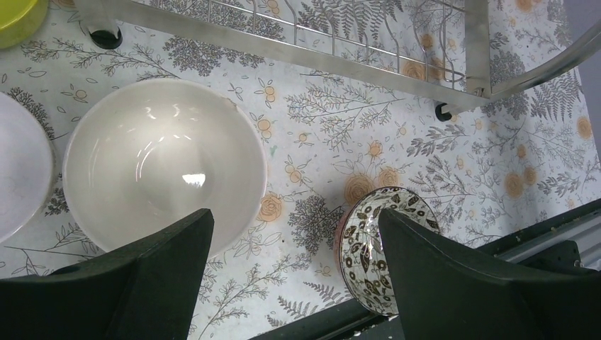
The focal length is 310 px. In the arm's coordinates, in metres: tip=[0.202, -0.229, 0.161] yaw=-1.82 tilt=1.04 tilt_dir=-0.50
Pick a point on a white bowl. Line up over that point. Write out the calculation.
White bowl: pixel (166, 157)
Spot straight below the gripper: (264, 210)
Gap right in the image ≈ -0.064 m
Gap up in the image ≈ 0.040 m
Image right, in the arm's axes = (cos(yaw), sin(yaw)) = (cos(-1.82), sin(-1.82)) = (-0.247, -0.969)
Image up, in the arm's axes = (-sin(yaw), cos(yaw)) = (0.969, -0.247)
Move = gap right × image right + gap up × image up = -0.064 × (-0.247, -0.969) + 0.040 × (0.969, -0.247) = (0.055, 0.052) m
Target = tip + move = (0.202, -0.229) + (0.055, 0.052) = (0.257, -0.177) m
Distance to move = √(0.055² + 0.052²) = 0.076 m
Lined up before moving (within 0.02 m)? 0.076 ≥ 0.02, so no
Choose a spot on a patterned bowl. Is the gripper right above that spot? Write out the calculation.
Patterned bowl: pixel (361, 263)
Spot straight below the gripper: (264, 210)
Gap right in the image ≈ 0.129 m
Gap up in the image ≈ -0.055 m
Image right, in the arm's axes = (cos(yaw), sin(yaw)) = (cos(-1.82), sin(-1.82)) = (-0.247, -0.969)
Image up, in the arm's axes = (-sin(yaw), cos(yaw)) = (0.969, -0.247)
Move = gap right × image right + gap up × image up = 0.129 × (-0.247, -0.969) + (-0.055) × (0.969, -0.247) = (-0.085, -0.111) m
Target = tip + move = (0.202, -0.229) + (-0.085, -0.111) = (0.117, -0.340) m
Distance to move = √((-0.085)² + (-0.111)²) = 0.140 m
Lined up (within 0.02 m)? 0.140 ≥ 0.02, so no
